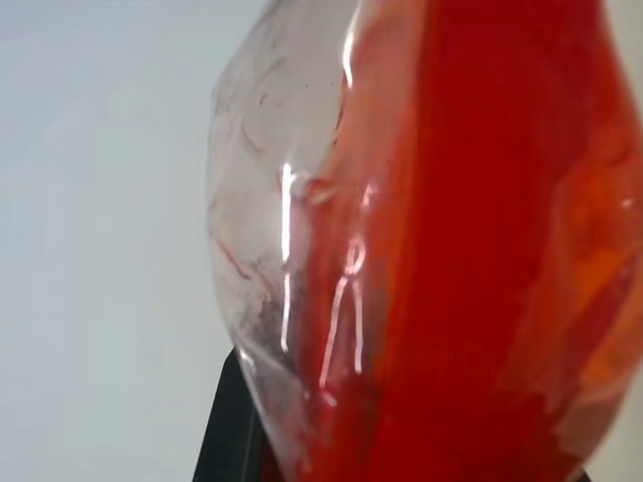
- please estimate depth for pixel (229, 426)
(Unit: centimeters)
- 6.3 centimeters
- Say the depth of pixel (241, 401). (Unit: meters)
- 0.064 meters
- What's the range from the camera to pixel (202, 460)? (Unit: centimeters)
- 6.0 centimeters
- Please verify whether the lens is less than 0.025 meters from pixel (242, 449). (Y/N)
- N
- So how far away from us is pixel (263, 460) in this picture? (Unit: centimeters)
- 5.9 centimeters
